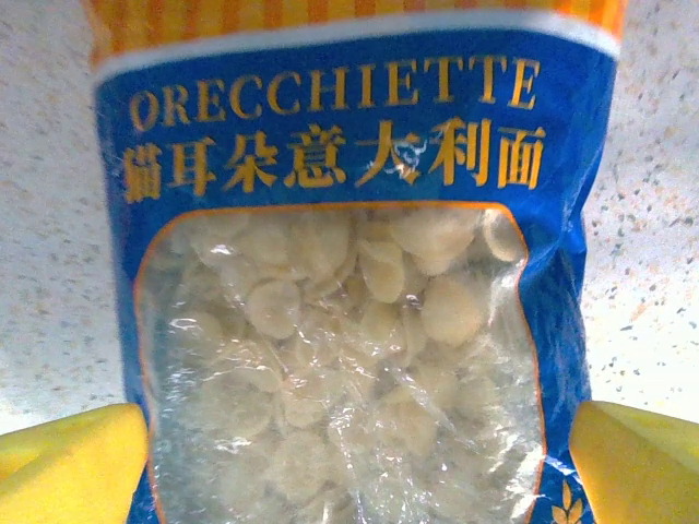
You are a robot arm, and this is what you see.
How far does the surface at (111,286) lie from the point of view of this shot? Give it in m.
0.175 m.

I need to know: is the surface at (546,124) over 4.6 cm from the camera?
Yes.

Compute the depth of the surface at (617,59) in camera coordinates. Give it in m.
0.154 m.

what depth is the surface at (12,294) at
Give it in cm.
17.7 cm.

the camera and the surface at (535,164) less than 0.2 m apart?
Yes.

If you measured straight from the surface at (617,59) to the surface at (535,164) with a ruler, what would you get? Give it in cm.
7.9 cm.

